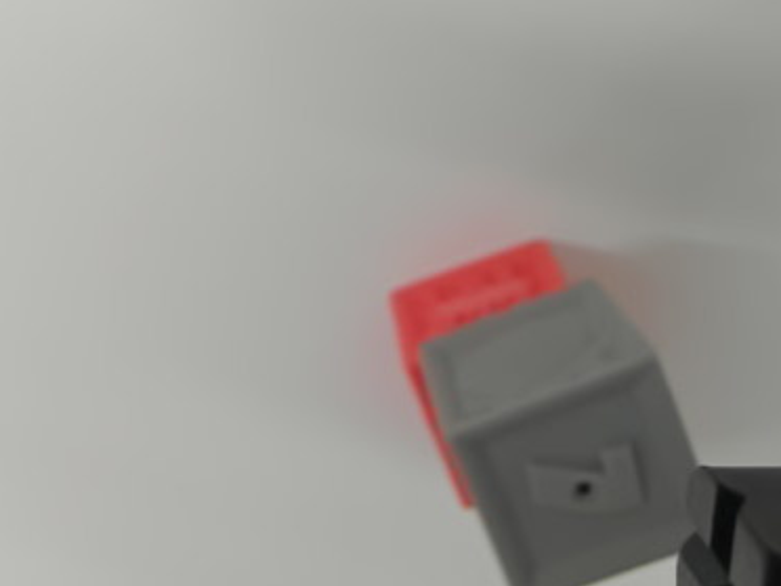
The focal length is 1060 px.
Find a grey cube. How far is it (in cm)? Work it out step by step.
Position in the image: (557, 437)
Edge pixels: (513, 307), (621, 572)
Apparent size = √((621 − 513)² + (572 − 307)²) = 286 px
Real size ≈ 7.4 cm
Distance = focal length × real size ÷ apparent size = 1060 × 7.4 ÷ 286 = 27.4 cm
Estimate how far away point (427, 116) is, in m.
0.34
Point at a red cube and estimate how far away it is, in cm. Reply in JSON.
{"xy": [467, 301], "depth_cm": 33.5}
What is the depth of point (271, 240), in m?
0.36
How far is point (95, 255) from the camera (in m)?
0.36
